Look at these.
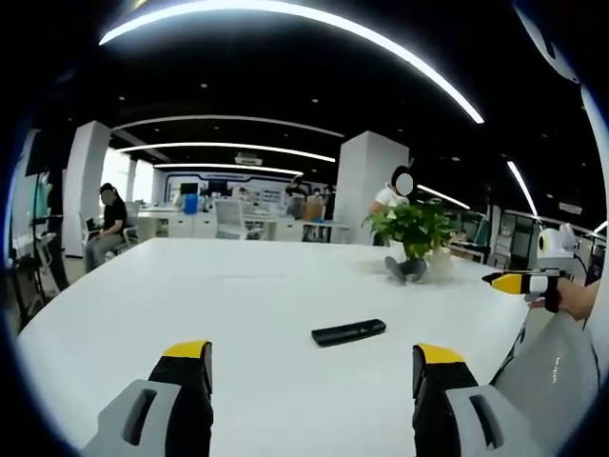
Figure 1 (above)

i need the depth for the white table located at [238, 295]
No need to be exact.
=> ~18 inches
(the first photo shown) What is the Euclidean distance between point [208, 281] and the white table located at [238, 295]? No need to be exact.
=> ~5 inches
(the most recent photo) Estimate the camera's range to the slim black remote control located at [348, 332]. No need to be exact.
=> ~13 inches
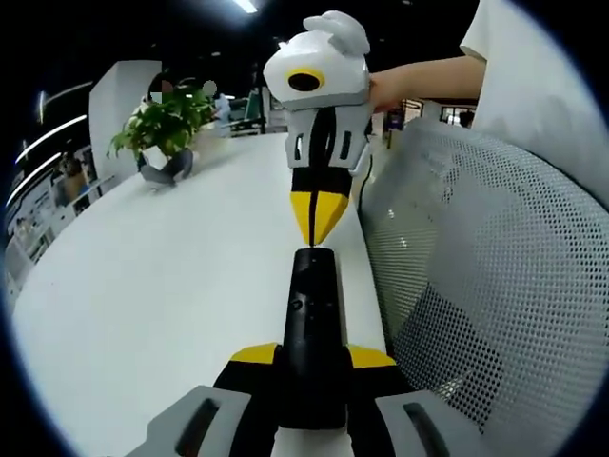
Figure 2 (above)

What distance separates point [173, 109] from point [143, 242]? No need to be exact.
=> ~16 inches
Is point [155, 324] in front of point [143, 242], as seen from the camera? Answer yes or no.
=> yes
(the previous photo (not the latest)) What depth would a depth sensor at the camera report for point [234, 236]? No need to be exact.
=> ~81 inches
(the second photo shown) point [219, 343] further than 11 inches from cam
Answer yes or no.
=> no
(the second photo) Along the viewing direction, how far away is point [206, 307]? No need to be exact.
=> ~6 inches
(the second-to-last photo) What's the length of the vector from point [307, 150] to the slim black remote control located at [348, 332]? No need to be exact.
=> ~194 inches
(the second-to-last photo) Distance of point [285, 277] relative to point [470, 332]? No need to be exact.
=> ~21 inches
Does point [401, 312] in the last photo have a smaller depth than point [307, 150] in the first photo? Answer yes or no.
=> yes
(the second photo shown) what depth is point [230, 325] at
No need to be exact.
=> ~5 inches
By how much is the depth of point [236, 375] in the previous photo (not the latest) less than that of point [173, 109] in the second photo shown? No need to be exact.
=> 6 inches
